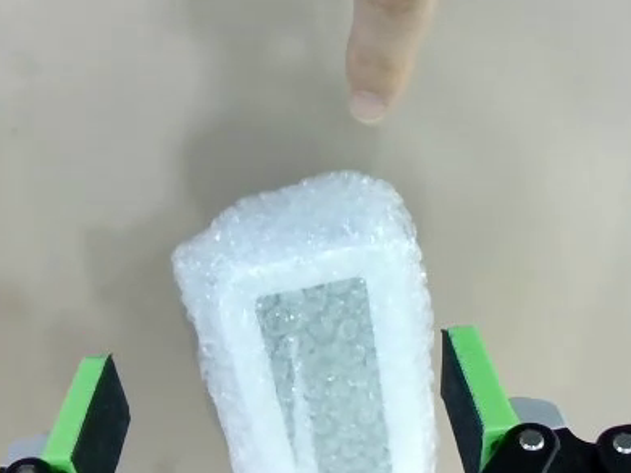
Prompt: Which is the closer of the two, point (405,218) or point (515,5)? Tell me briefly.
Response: Point (405,218), by the look of it.

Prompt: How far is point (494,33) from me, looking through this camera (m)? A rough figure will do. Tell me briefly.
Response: The depth is 0.27 meters.

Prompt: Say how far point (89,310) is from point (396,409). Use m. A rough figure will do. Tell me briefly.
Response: ~0.15 meters

